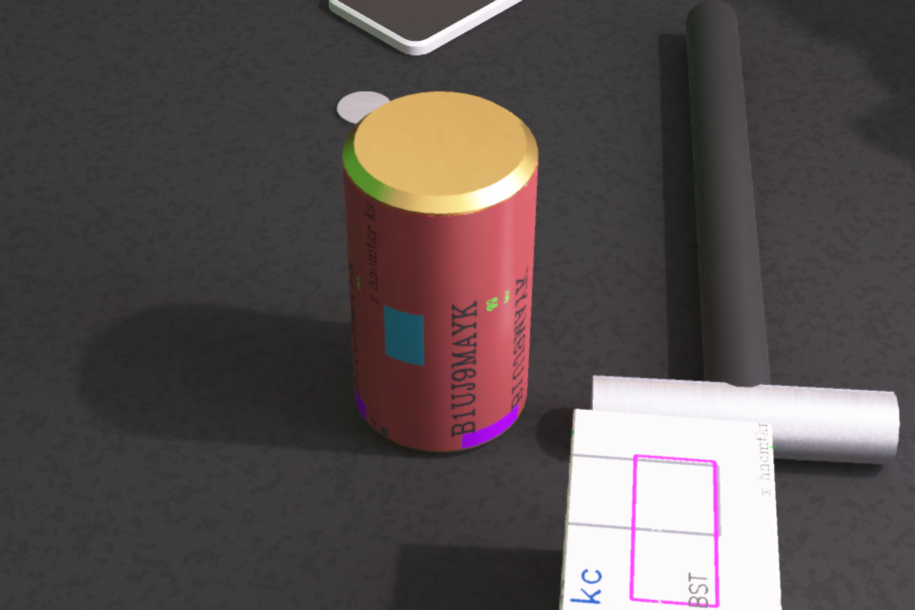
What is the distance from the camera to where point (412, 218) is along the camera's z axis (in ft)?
1.780

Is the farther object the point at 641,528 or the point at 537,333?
the point at 537,333

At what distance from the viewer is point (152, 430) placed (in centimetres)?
63.0

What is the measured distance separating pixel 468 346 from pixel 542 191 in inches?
6.73

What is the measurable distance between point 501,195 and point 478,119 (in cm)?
3.8

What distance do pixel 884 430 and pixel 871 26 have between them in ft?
0.992

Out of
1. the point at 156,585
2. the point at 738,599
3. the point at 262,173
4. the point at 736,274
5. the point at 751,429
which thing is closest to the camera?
the point at 738,599

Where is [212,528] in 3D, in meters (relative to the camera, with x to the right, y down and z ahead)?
(-0.087, 0.080, 0.595)

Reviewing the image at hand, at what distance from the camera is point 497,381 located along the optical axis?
0.602 metres

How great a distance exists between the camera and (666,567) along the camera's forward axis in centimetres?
49.1

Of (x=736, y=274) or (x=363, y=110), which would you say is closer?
(x=736, y=274)

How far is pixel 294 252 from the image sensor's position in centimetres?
70.6

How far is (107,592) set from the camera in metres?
0.574

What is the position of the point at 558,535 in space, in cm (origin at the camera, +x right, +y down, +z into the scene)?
(3.6, 8.2, 59.3)

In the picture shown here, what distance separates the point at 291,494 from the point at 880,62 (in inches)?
15.10

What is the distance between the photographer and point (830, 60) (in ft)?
2.665

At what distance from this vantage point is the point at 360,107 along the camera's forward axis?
0.779 metres

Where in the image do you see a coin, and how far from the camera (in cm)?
(359,106), 77.9 cm
